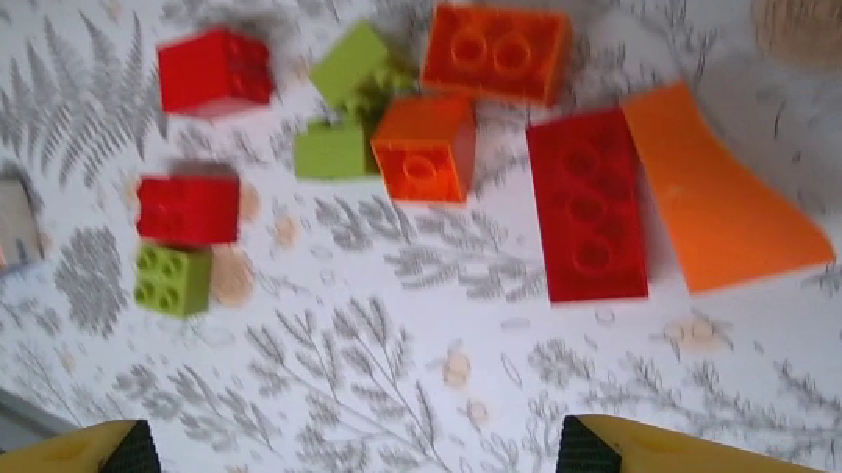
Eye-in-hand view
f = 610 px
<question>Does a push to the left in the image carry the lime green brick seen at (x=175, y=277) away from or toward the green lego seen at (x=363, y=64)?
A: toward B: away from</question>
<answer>B</answer>
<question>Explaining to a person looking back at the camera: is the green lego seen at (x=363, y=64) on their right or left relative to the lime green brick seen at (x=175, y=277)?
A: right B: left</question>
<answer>B</answer>
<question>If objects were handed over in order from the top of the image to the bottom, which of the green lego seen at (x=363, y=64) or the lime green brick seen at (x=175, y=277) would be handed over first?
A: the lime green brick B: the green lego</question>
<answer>B</answer>
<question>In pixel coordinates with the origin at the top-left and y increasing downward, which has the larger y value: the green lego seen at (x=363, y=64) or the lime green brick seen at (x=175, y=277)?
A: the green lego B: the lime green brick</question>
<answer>B</answer>
